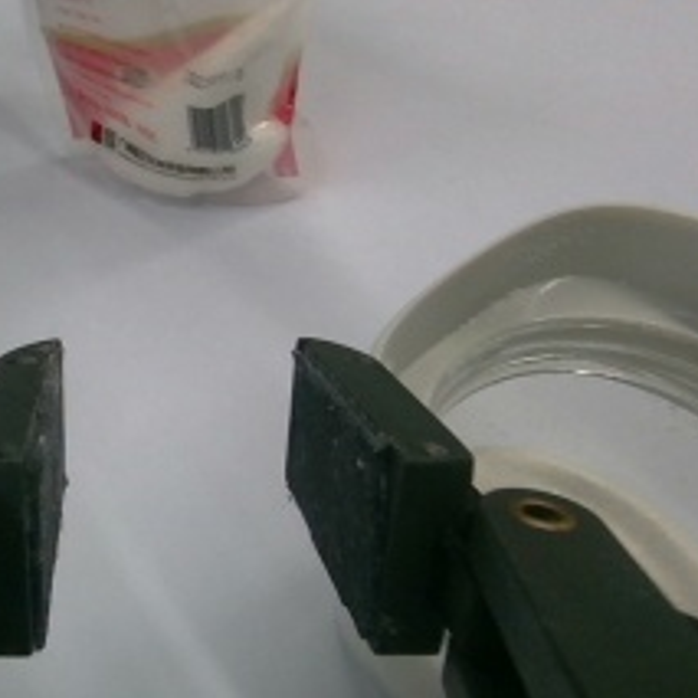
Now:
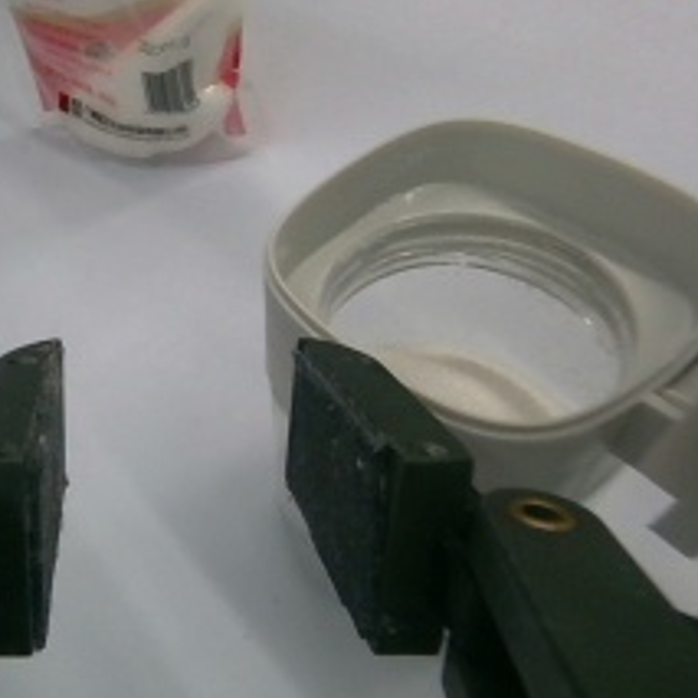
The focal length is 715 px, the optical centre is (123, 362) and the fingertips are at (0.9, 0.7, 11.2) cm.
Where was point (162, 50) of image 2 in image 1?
[211, 83]
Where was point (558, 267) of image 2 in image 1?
out of view
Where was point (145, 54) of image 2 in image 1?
[192, 86]
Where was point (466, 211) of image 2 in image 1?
[613, 317]
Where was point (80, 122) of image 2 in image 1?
[113, 154]
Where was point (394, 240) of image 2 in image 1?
[515, 344]
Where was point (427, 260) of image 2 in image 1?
[552, 368]
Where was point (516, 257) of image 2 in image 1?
[671, 375]
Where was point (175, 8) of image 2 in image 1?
[226, 34]
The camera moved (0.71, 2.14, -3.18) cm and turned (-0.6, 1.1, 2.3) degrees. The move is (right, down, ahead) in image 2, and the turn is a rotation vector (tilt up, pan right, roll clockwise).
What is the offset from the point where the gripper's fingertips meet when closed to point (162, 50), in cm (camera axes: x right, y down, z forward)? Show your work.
Match in image 1: (211, 83)
Lens distortion: small
With the camera's turn undone = (211, 83) rotated by (0.6, -1.1, -2.3) degrees = (186, 72)
Parallax in x = 186 − 162 = 24 px
Pixels from centre = 186 − 123 = 63 px
Depth = (focal length × move right − pixels from centre × move ahead) ÷ parallax = (715 × 0.71 − 63 × (-3.18)) ÷ 24 = (507.65 − (-200.34)) ÷ 24 = 707.99 ÷ 24 = 29.5 cm
Right of the camera = (x − centre x) × depth ÷ focal length = (162 − 123) × 29.5 ÷ 715 = 1.6 cm
Down from the camera = (y − centre y) × depth ÷ focal length = (50 − 362) × 29.5 ÷ 715 = -12.9 cm
From the fingertips = (right, down, depth) − fingertips = (1.6, -12.9, 29.5) − (0.9, 0.7, 11.2) = (0.7, -13.6, 18.3) cm
Would closing now pinch that exact spot? no
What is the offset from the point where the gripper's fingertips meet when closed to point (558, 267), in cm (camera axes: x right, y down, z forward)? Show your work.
Match in image 1: out of view, so can't triangulate
Depth ≈ 15.8 cm
Right of the camera = (x − centre x) × depth ÷ focal length = (558 − 123) × 15.8 ÷ 715 = 9.6 cm
Down from the camera = (y − centre y) × depth ÷ focal length = (267 − 362) × 15.8 ÷ 715 = -2.1 cm
From the fingertips = (right, down, depth) − fingertips = (9.6, -2.1, 15.8) − (0.9, 0.7, 11.2) = (8.7, -2.8, 4.6) cm
Would closing now pinch that exact spot? no
